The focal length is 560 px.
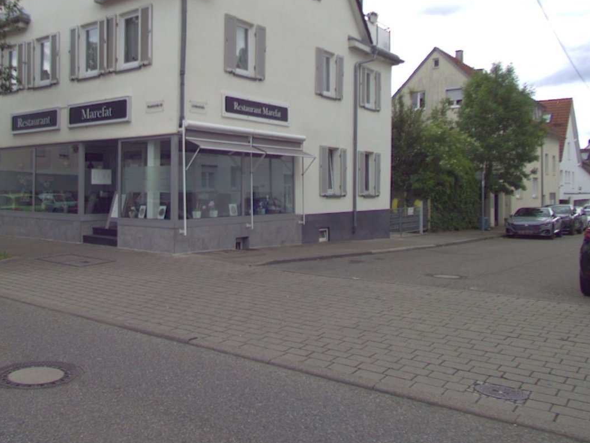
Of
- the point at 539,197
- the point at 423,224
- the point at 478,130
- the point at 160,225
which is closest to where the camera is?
the point at 160,225

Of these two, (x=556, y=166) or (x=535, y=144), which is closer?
(x=535, y=144)

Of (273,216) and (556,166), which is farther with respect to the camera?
(556,166)

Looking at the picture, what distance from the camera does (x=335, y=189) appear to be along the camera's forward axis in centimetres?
1859

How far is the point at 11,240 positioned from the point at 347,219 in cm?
1046

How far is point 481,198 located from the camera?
32.3 meters

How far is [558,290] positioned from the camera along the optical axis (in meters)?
9.54

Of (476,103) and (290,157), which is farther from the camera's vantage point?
(476,103)

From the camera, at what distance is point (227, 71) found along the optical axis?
43.8 feet

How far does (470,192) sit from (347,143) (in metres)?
12.4

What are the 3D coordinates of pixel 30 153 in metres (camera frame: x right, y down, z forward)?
(-8.60, -2.10, 17.20)

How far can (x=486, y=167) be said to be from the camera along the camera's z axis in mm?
32376

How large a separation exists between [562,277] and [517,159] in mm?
22600

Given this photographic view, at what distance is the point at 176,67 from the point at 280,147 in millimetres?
4098

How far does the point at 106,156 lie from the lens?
1968cm

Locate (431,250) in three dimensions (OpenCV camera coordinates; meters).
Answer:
(4.23, 0.85, 18.85)

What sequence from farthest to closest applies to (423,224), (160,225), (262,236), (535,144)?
(535,144)
(423,224)
(262,236)
(160,225)

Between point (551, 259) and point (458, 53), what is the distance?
3021 centimetres

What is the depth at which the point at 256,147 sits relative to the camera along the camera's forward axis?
46.4 ft

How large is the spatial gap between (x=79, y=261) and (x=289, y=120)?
724 cm

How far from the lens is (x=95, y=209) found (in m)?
14.9

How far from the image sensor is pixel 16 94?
15.5m

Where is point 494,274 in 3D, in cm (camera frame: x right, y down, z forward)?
(374, 95, 1164)
